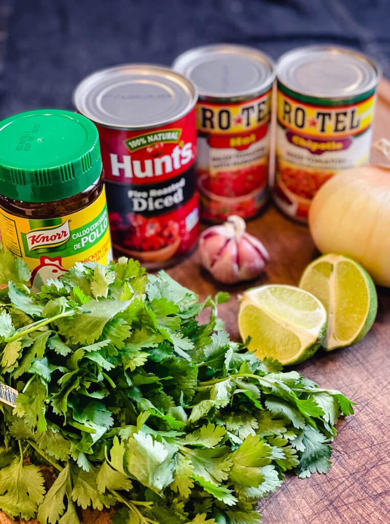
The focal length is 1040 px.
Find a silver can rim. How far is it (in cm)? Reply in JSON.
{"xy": [133, 65], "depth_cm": 63.9}
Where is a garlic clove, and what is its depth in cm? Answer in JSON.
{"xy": [226, 264], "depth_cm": 62.8}
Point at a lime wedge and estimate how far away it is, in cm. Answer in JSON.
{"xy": [342, 298], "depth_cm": 59.7}
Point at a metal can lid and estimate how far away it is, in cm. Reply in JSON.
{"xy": [135, 96], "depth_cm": 61.7}
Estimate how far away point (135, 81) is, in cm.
63.0
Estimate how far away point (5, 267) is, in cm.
53.4
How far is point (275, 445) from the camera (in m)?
0.518
